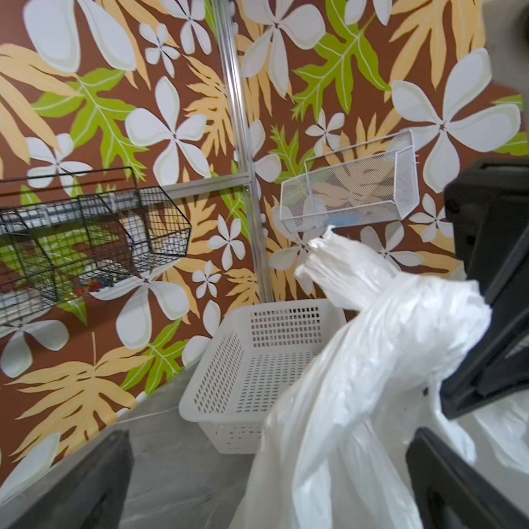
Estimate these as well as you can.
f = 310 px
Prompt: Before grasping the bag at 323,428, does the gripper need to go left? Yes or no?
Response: no

